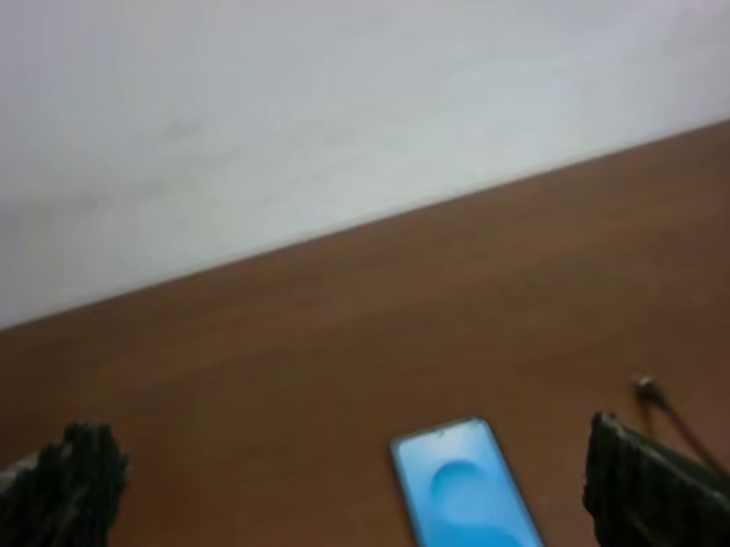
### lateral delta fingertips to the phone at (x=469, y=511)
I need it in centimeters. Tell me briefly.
From here, 8 cm right.

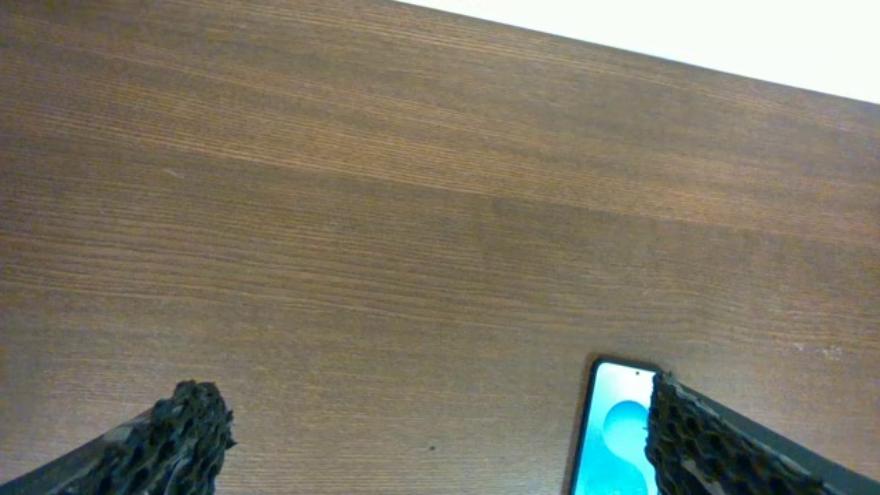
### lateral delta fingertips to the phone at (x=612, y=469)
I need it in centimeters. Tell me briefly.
From here, 14 cm right.

